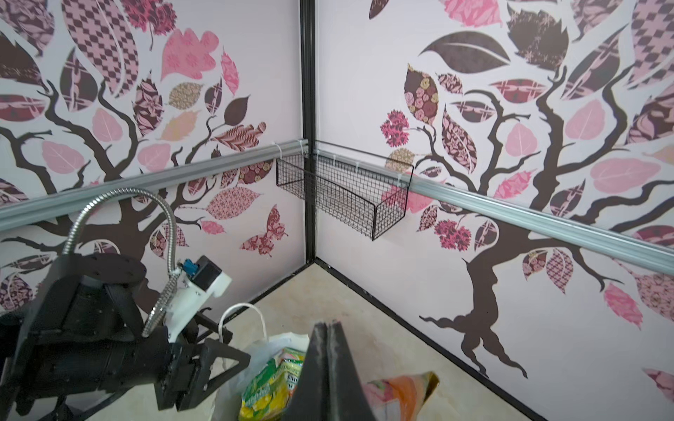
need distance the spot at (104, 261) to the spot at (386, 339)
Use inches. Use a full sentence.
The real-world distance between the spot at (104, 261) and the spot at (386, 339) is approximately 26.5 in.

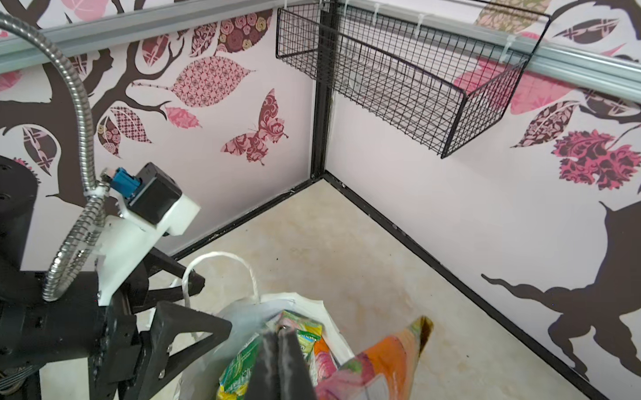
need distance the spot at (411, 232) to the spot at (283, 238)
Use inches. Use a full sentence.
The real-world distance between the spot at (411, 232) and the spot at (283, 238) is approximately 12.1 in.

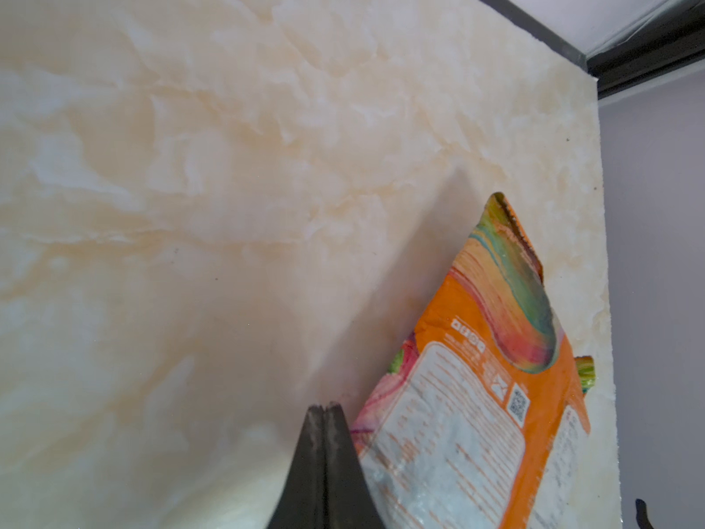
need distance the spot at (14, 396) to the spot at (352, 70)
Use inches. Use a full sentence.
The real-world distance between the spot at (14, 396) and the spot at (352, 70) is approximately 6.2 in.

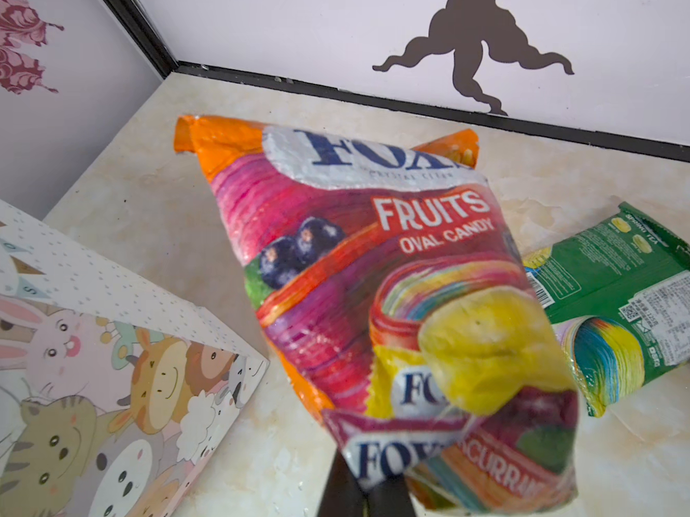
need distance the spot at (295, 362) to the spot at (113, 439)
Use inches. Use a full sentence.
The real-world distance between the spot at (295, 362) and the spot at (113, 439) is approximately 7.5 in.

